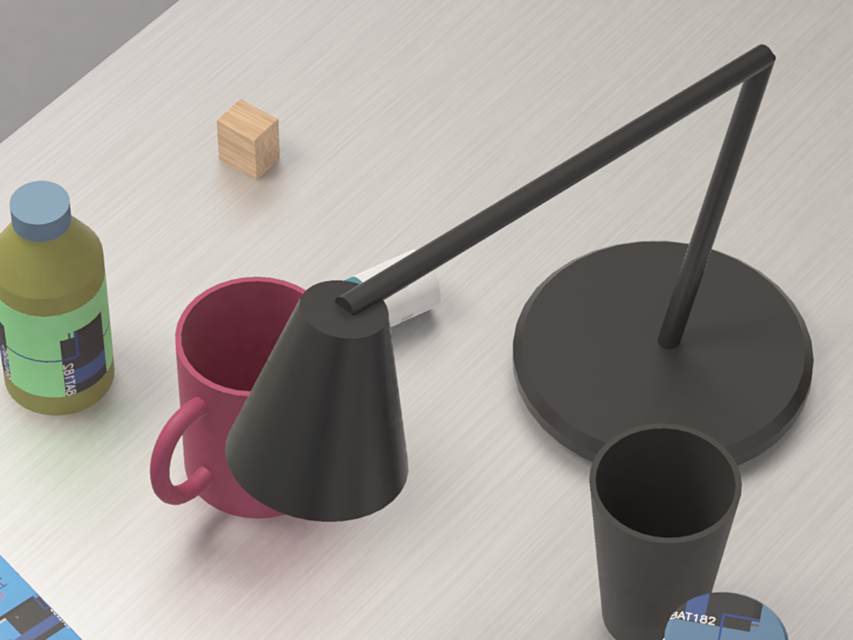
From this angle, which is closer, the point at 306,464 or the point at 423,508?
the point at 306,464

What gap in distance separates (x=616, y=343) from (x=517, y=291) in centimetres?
7.5

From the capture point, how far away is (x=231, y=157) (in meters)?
1.854

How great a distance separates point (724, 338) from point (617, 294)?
6.3 cm

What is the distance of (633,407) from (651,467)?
106mm

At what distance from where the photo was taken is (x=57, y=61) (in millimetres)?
2229

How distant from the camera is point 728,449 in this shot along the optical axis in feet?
5.602

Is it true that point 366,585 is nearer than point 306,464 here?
No

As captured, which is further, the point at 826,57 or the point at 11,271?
the point at 826,57

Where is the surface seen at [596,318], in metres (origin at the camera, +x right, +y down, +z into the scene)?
(0.090, -0.001, 1.764)

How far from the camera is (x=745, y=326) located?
1761 mm

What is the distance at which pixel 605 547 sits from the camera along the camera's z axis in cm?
158.9

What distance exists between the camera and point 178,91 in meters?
1.899

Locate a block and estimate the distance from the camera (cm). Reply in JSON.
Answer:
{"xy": [248, 139], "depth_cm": 183.2}

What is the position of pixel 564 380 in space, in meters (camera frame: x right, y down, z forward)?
(0.072, 0.031, 1.736)

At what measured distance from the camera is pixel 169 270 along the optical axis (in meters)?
1.808

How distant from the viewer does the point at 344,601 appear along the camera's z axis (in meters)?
1.662

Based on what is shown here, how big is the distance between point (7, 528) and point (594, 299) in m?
0.334
